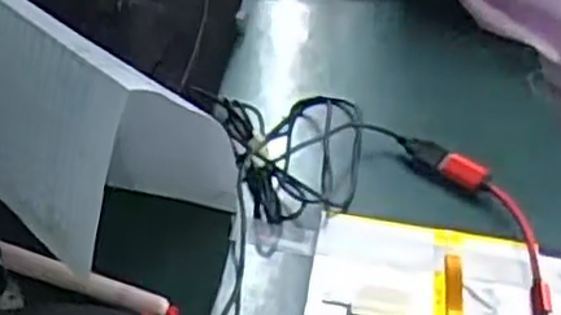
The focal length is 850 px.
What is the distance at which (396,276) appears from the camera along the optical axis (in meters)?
0.415

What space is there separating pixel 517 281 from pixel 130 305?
18.5 cm

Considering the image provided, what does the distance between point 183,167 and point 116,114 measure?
118 mm

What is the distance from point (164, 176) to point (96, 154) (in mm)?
113

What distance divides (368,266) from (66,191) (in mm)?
155

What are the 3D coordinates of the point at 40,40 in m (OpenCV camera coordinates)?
(-0.088, -0.043, 0.310)

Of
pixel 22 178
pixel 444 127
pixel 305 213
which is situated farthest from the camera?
pixel 444 127

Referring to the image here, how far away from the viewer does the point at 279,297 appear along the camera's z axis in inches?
15.82

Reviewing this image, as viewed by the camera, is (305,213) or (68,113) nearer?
(68,113)

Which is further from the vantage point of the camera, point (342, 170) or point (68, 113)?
point (342, 170)

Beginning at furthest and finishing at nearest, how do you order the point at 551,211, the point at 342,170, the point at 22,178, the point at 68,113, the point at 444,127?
1. the point at 551,211
2. the point at 444,127
3. the point at 342,170
4. the point at 22,178
5. the point at 68,113

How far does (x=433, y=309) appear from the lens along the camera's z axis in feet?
1.312

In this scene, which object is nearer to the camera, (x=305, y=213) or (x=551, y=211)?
(x=305, y=213)

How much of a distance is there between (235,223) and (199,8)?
0.144 meters

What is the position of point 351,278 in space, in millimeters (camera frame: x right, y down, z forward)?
(34, 58, 411)

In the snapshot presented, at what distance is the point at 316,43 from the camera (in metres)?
0.600

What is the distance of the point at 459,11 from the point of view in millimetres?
629

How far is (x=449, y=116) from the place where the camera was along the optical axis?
26.40 inches

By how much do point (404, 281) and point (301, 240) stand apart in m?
0.056

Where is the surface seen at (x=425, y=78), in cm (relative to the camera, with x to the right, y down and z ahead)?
(10.2, -5.6, 62.1)

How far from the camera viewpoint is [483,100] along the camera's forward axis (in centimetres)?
66.5

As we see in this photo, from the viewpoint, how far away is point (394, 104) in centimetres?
62.8

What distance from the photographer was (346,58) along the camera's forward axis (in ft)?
1.998
